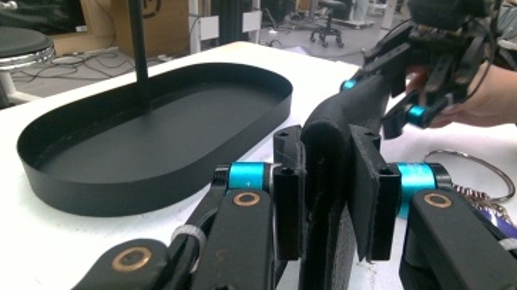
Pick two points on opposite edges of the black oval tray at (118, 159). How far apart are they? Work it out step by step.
Actual size ≈ 23.9 cm
Edge pixels: (31, 182), (290, 99)
Size in pixels = √((290 − 31)² + (182 − 99)²) = 272 px
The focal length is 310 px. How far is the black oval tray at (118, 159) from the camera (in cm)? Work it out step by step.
Depth = focal length × actual size / size in pixels = 310 × 23.9 / 272 = 27.2 cm
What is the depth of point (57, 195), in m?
0.21
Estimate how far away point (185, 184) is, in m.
0.23
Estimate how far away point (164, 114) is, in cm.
35.1
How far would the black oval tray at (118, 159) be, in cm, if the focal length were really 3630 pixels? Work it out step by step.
Depth = focal length × actual size / size in pixels = 3630 × 23.9 / 272 = 319.0 cm
